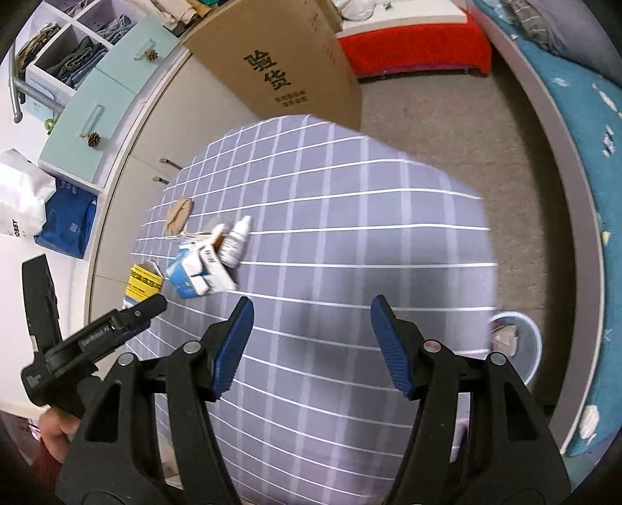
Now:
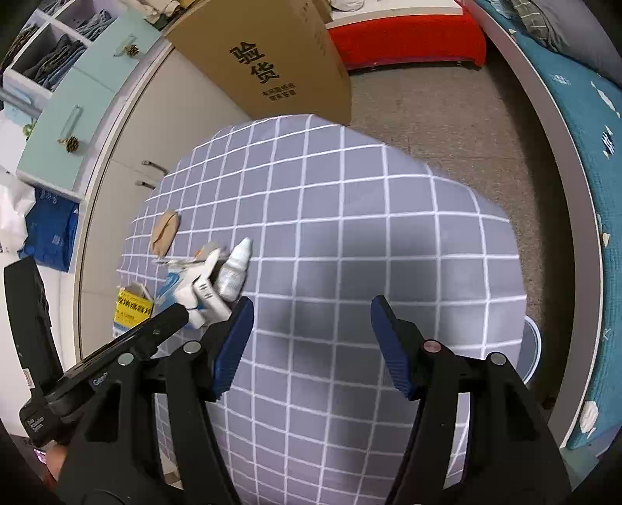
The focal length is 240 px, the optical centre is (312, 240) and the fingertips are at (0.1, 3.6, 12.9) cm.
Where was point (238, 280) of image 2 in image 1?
[238, 249]
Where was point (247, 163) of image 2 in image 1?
[253, 155]
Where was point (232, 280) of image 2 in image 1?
[233, 249]
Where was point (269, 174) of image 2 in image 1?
[270, 164]
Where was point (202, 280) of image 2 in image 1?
[207, 247]
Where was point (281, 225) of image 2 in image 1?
[277, 204]
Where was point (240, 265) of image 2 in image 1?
[240, 237]
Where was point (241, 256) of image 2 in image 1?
[242, 230]
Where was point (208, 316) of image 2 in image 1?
[210, 282]
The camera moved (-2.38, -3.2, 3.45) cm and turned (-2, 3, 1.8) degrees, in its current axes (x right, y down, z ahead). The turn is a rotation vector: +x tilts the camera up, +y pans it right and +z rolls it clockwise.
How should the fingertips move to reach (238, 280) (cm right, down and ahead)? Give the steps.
Same point in image 1: (238, 249)
Lens distortion: small
Corrected for the turn = (238, 249) rotated by (2, -3, -1.8) degrees = (224, 243)
Disparity in y = 243 - 280 = -37 px
Pixels from centre = 243 - 240 = 3 px
Depth = (focal length * move down - pixels from centre * move ahead) / disparity = (240 * (-3.2) - 3 * 3.45) / (-37) = (-768 - 10.35) / (-37) = -778.35 / (-37) = 21.0 cm
Right of the camera ≈ -6.8 cm
Down from the camera ≈ 3.7 cm
From the fingertips = (right, down, depth) - fingertips = (-6.8, 3.7, 21.0) - (0.1, 3.6, 12.9) = (-6.9, 0.1, 8.1) cm
If I closed now, would that point be between the fingertips? no
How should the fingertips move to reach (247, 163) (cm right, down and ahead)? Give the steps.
Same point in image 1: (253, 155)
Lens distortion: too large to triangulate
Estimated depth ≈ 25.6 cm
Right of the camera ≈ -7.4 cm
Down from the camera ≈ -8.7 cm
From the fingertips = (right, down, depth) - fingertips = (-7.4, -8.7, 25.6) - (0.1, 3.6, 12.9) = (-7.5, -12.3, 12.7) cm
If I closed now, would that point be between the fingertips? no
